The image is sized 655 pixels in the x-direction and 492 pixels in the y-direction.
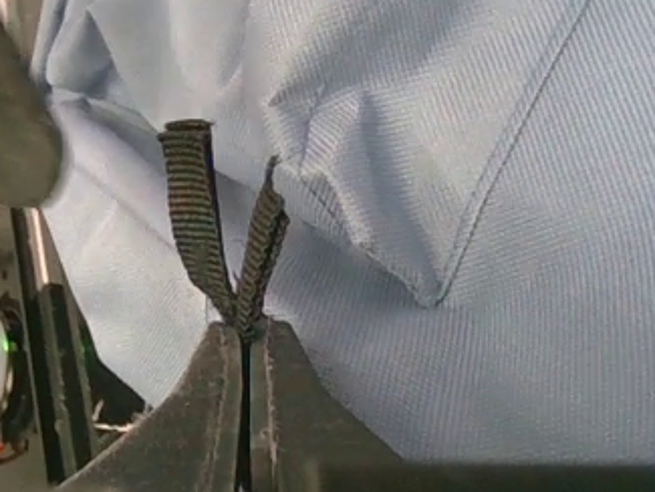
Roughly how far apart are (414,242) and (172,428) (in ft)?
0.297

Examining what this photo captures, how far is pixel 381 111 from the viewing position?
0.181m

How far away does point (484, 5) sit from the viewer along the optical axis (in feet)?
0.556

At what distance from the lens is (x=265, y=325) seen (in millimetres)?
138

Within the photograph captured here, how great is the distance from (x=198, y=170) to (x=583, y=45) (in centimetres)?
7.2

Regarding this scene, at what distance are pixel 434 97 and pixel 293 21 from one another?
32mm

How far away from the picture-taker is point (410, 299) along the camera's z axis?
0.589 ft

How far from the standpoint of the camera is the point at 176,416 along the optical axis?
9.8cm

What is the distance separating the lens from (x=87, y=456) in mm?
389

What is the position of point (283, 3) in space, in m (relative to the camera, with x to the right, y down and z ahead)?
(-0.009, -0.050, 0.177)

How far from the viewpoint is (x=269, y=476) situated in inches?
3.22

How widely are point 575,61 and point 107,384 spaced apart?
10.87 inches

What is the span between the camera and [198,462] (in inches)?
3.28

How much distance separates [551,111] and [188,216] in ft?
0.222

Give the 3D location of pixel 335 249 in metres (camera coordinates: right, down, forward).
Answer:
(0.001, 0.001, 0.187)

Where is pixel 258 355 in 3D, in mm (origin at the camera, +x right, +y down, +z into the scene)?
(-10, 15, 122)

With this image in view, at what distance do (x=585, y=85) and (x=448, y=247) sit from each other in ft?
0.130

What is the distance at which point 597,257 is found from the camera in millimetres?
151
